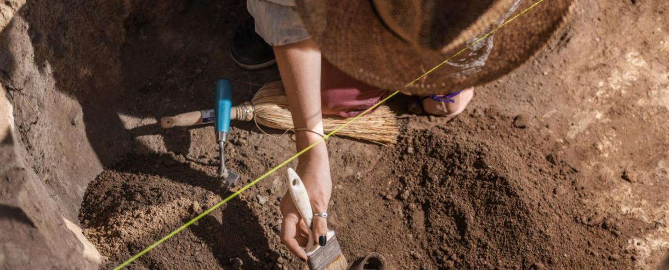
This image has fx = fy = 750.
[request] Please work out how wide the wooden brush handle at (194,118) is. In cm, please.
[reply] 3
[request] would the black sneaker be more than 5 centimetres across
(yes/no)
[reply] yes
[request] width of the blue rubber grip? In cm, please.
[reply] 4
